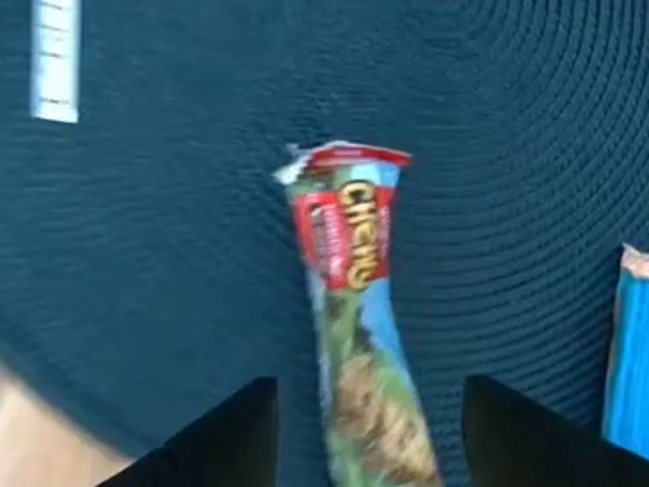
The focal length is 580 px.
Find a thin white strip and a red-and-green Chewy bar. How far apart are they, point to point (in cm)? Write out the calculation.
Thin white strip: at (56, 50), depth ≈ 17.7 cm
Red-and-green Chewy bar: at (361, 335), depth ≈ 19.1 cm
Difference in the image plane ≈ 13.1 cm
Depth difference = 19.1 − 17.7 = 1.4 cm
Straight-line distance = √(difference in the image plane² + depth difference²) = √(13.1² + 1.4²) = 13.2 cm
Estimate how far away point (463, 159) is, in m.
0.211
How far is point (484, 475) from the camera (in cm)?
9.5
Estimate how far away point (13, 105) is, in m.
0.176
